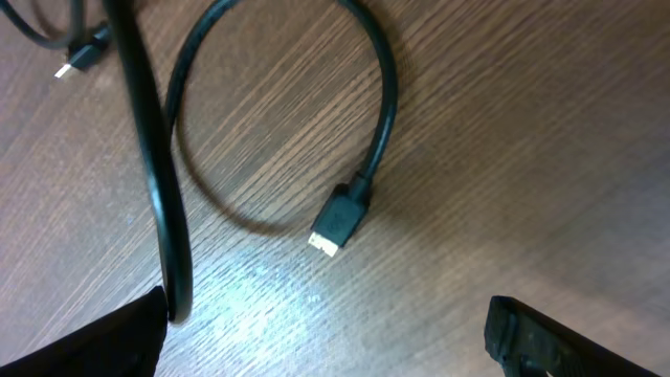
How far from the camera would you say the point at x=536, y=260 is (inches)? Leave out the unit.
Answer:
4.5
Let me know the depth of the point at x=192, y=61. [inches] Leave out the unit.
Answer:
6.1
Measure the straight-line distance from the point at x=110, y=257 to the point at x=466, y=310. [inches] Leave out the unit.
Answer:
7.2
What depth would a depth sensor at the camera report for the point at x=466, y=310 (inches)? Leave out the unit.
Answer:
4.8
